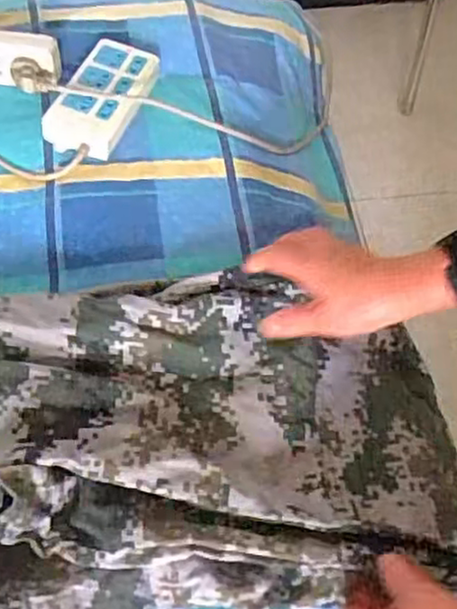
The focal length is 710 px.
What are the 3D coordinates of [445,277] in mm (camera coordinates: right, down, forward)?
(146, -19, 485)

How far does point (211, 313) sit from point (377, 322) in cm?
16.5

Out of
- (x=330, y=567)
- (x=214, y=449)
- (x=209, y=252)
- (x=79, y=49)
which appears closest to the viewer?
(x=330, y=567)

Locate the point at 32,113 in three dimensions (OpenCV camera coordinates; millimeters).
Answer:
(-209, -204, 737)

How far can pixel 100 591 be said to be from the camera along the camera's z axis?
1.717 ft

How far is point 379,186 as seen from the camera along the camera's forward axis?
4.971ft

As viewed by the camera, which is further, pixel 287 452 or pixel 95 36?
pixel 95 36

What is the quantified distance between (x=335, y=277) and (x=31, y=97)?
420 mm

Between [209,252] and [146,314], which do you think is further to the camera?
[209,252]

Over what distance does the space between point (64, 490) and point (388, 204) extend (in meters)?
1.135

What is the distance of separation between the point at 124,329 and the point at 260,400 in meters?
0.131

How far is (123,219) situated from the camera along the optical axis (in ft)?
2.296

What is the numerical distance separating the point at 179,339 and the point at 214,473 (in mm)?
122

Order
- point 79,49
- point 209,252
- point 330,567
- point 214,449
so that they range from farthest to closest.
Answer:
1. point 79,49
2. point 209,252
3. point 214,449
4. point 330,567

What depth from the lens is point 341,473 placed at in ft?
1.917

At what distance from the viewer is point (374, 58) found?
68.39 inches

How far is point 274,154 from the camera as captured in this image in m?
0.791

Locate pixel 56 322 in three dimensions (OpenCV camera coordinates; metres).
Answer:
(-0.148, 0.016, 0.598)

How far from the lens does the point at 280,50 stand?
0.878m

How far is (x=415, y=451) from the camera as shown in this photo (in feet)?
1.949

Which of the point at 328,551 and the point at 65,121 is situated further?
the point at 65,121

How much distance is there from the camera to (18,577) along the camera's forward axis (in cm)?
53.4

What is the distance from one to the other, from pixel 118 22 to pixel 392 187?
0.852 m
